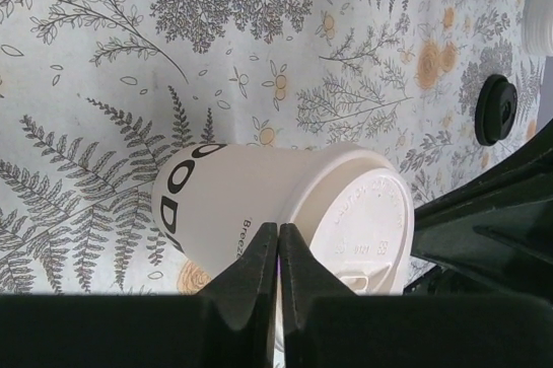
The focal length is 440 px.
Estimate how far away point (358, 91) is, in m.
0.350
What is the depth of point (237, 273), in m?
0.096
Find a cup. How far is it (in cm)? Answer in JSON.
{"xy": [228, 187], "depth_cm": 18.9}
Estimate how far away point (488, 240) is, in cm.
20.4
